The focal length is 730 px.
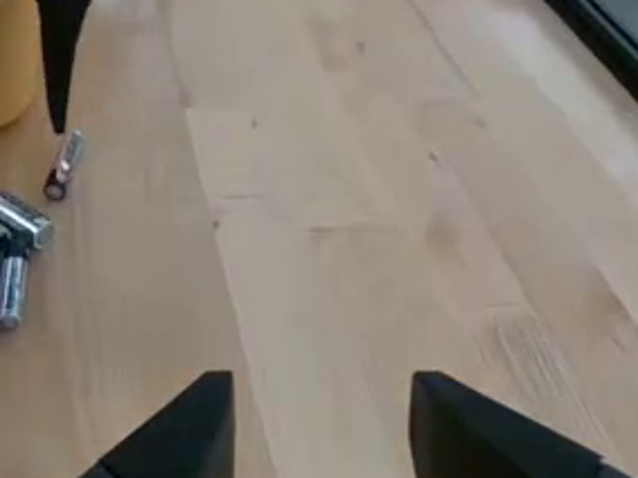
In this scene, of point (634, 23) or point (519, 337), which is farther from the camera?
point (634, 23)

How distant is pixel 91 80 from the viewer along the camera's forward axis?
0.402 m

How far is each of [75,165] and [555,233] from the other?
0.242 m

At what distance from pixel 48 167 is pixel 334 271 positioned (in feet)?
0.479

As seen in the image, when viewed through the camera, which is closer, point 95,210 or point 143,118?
point 95,210

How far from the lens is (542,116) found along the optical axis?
1.515 ft

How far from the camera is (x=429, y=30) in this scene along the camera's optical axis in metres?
0.513

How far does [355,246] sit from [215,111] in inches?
4.58

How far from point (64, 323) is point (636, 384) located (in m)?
0.241

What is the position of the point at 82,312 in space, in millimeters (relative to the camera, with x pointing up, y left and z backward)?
(-30, 96, -290)

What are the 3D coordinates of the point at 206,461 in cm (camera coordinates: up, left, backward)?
(-2.4, 1.2, -7.7)

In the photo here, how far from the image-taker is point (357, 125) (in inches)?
16.46

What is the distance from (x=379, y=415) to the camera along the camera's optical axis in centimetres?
28.4

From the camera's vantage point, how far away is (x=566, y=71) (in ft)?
1.661

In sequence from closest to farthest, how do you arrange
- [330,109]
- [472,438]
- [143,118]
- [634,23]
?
[472,438] < [143,118] < [330,109] < [634,23]

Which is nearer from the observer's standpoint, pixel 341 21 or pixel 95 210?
pixel 95 210

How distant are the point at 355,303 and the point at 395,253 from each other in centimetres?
4.0

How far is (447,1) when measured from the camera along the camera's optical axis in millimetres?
549

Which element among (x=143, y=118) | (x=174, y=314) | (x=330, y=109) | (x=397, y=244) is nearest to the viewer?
(x=174, y=314)

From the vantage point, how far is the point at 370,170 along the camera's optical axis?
0.392 m

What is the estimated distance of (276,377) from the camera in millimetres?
287

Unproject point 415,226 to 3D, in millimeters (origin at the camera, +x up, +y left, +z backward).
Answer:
(6, -47, -366)

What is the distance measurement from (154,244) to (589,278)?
0.208m
